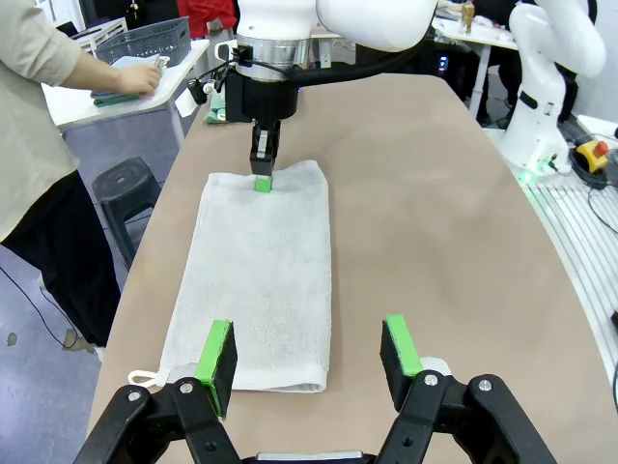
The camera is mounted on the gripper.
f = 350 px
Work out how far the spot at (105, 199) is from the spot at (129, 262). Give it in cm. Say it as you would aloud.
thirty-five centimetres

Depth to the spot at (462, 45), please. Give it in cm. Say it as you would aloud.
one hundred seventy centimetres

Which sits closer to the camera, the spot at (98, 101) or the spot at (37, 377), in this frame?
the spot at (98, 101)

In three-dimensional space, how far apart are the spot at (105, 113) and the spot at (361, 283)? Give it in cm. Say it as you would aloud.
eighty-three centimetres

